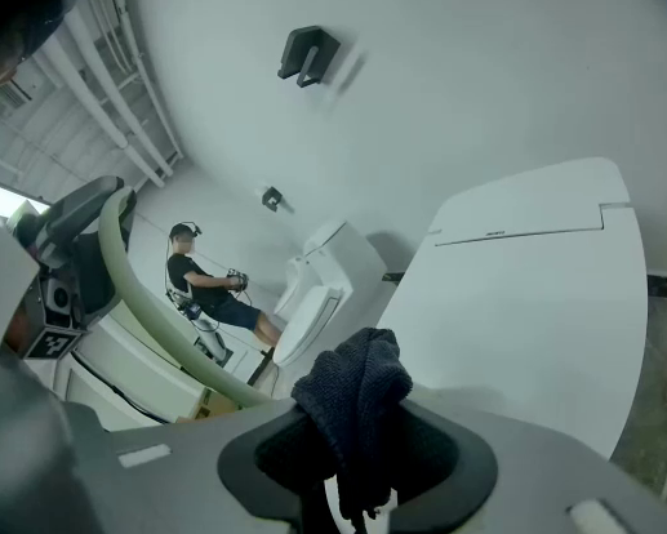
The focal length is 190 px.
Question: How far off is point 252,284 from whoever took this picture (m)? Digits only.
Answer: 2.500

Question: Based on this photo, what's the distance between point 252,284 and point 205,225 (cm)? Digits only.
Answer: 99.0

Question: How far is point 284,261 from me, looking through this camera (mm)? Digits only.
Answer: 2629

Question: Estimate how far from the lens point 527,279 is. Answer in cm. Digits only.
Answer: 17.3

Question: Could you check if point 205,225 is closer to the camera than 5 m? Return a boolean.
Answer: true

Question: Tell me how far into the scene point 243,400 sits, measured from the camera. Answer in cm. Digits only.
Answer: 10.3

